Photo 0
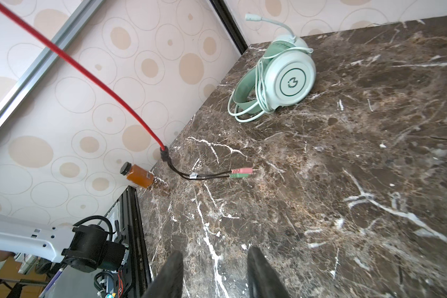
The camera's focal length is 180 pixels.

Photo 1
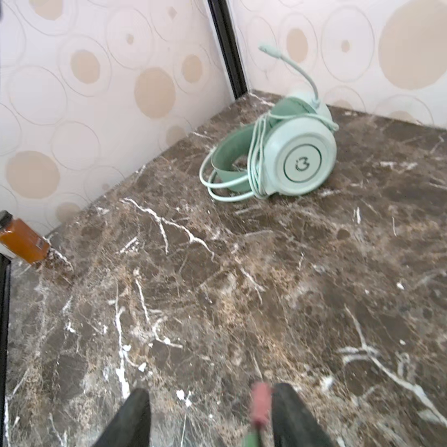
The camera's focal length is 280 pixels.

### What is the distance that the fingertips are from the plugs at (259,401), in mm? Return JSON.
{"answer_mm": 198}

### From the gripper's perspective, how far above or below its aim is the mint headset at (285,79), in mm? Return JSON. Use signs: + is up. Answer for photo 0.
{"up_mm": 55}

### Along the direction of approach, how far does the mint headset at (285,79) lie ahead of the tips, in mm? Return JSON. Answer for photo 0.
{"answer_mm": 315}

